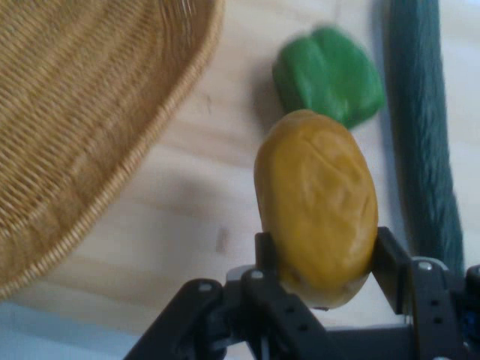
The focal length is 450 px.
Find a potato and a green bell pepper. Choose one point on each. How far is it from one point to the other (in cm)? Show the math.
Potato: pixel (319, 206), depth ≈ 16.6 cm
Green bell pepper: pixel (330, 75), depth ≈ 32.5 cm
Offset in the image plane ≈ 9.1 cm
Depth offset = 32.5 − 16.6 = 15.9 cm
Distance = √(offset in the image plane² + depth offset²) = √(9.1² + 15.9²) = 18.3 cm
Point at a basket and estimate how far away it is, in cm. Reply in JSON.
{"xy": [83, 121], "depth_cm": 34.0}
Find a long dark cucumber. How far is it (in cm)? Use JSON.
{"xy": [424, 127], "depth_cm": 34.7}
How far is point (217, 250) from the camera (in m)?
0.337
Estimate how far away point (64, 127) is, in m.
0.337
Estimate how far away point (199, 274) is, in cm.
33.1
